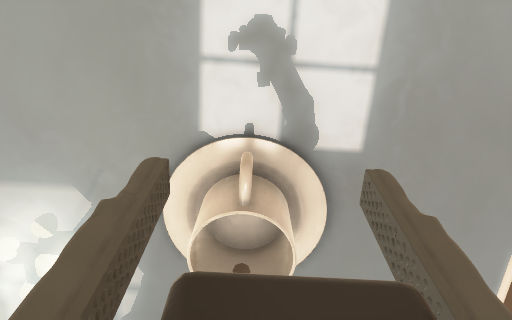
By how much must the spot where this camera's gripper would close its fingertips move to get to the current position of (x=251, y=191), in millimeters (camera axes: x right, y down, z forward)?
(-9, 21, 213)

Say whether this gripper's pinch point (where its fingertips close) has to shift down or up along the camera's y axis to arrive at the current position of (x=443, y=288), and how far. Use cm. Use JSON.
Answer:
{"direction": "down", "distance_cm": 2.3}

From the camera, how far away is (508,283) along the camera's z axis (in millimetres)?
481

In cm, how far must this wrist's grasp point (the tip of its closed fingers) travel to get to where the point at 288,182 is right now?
25.6

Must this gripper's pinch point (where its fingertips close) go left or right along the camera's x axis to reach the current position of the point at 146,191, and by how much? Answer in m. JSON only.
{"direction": "left", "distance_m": 0.042}

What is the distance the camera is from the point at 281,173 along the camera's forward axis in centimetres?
41.7

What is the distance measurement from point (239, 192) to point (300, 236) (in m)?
0.13

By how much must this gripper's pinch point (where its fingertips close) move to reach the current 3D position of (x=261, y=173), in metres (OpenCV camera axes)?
(0.002, 0.005, 0.254)

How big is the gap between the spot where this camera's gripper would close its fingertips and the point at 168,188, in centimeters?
4.1

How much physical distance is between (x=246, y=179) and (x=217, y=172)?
0.272ft

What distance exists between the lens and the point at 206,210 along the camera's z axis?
1.217 ft

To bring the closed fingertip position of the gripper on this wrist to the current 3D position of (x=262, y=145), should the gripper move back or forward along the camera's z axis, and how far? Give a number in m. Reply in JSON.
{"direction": "forward", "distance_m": 0.237}

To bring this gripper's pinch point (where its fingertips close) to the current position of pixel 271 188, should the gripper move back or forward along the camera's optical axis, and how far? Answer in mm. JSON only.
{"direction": "forward", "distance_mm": 238}

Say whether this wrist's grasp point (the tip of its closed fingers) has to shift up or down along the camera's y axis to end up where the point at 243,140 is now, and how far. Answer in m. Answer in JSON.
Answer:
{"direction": "up", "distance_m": 0.029}

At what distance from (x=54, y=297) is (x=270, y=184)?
333 millimetres

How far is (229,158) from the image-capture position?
411 mm

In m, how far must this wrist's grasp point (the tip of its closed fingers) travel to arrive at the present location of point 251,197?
0.20

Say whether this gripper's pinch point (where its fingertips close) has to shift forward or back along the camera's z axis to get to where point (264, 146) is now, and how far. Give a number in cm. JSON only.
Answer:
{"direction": "forward", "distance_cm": 23.7}

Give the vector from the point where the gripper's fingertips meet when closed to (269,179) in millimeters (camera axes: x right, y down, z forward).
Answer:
(10, 12, 257)

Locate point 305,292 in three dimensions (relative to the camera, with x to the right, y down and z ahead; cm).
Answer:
(0.6, 1.6, 4.7)
